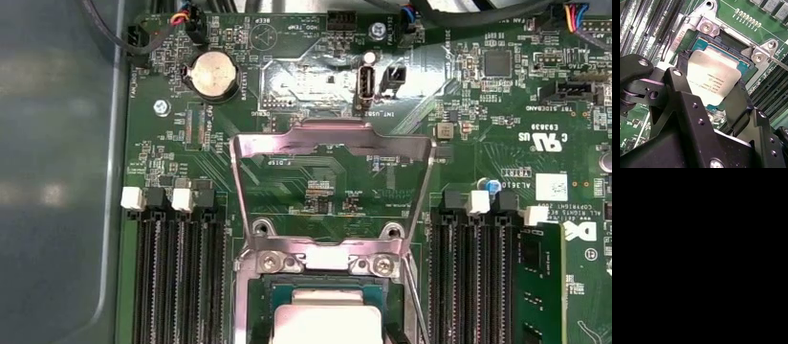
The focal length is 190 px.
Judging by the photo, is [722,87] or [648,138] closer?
[722,87]

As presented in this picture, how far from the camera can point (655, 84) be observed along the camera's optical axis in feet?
0.334

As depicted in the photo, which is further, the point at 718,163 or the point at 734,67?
the point at 734,67

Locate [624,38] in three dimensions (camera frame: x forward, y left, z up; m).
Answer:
(0.134, 0.057, 0.033)

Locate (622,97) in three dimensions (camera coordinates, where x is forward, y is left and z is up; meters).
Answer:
(0.098, 0.043, -0.007)

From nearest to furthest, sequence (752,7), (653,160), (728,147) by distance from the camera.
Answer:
(653,160) < (728,147) < (752,7)

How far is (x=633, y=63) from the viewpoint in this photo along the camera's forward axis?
9.8cm

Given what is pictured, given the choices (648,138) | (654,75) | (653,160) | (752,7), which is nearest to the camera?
(653,160)

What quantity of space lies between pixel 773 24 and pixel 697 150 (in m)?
0.111

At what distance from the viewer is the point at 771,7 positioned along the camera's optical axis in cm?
12.5

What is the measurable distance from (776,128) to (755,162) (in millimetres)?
119

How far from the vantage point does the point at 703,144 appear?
67mm

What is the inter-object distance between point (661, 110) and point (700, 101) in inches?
1.25

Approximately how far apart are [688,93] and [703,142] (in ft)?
0.112

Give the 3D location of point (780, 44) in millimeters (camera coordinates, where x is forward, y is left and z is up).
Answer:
(146, -57, 30)

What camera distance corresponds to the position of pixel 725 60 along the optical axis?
0.142m

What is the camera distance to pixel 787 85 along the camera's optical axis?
0.166m

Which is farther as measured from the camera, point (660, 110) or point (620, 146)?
point (620, 146)

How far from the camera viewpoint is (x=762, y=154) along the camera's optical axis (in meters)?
0.084

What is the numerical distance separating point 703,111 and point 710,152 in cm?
2.2

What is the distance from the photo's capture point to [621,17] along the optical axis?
126 millimetres

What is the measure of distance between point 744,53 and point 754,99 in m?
0.048

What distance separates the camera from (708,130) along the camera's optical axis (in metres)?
0.075
